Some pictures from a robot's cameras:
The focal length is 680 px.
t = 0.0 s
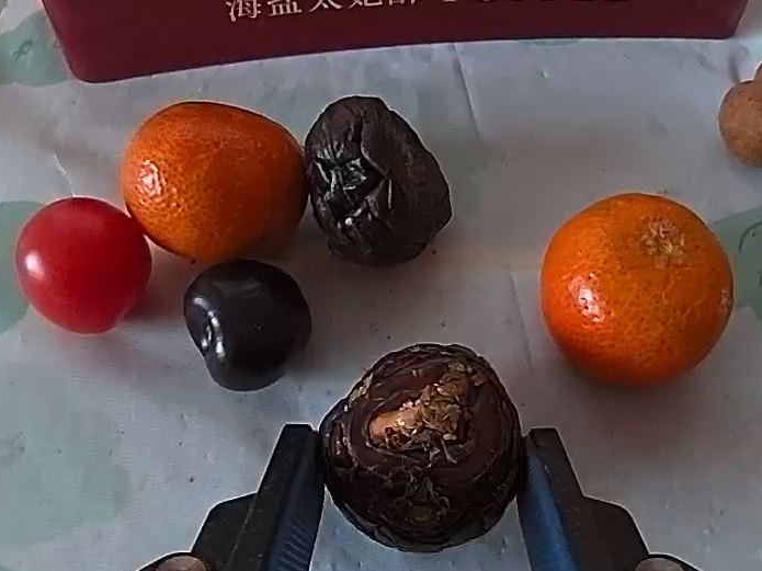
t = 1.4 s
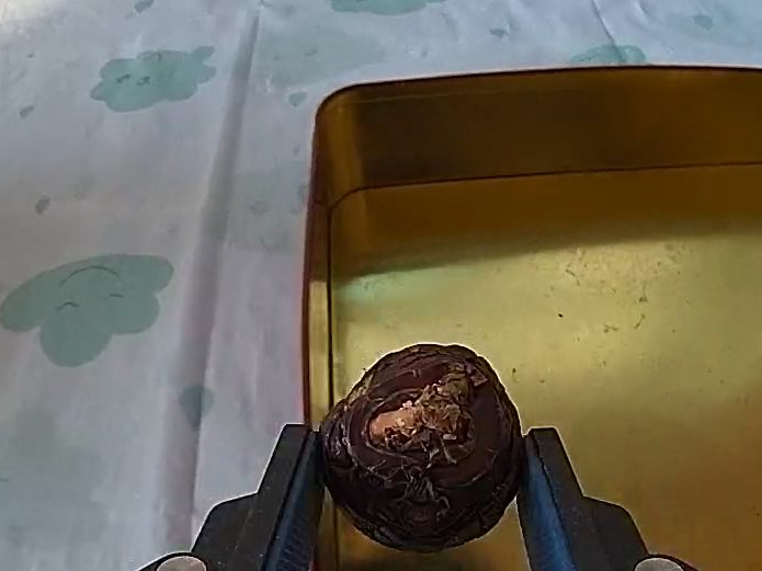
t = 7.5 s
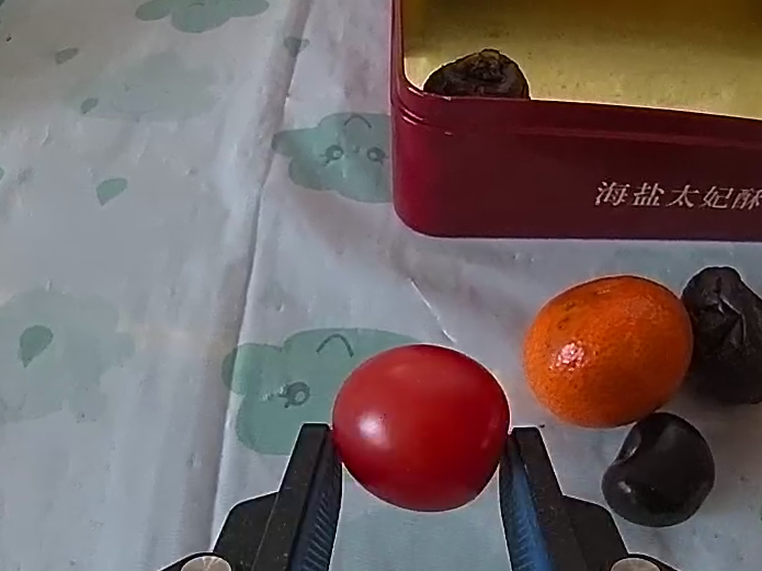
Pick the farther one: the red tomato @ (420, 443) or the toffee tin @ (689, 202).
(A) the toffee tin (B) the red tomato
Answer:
(A) the toffee tin
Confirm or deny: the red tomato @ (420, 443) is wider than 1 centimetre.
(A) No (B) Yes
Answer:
(B) Yes
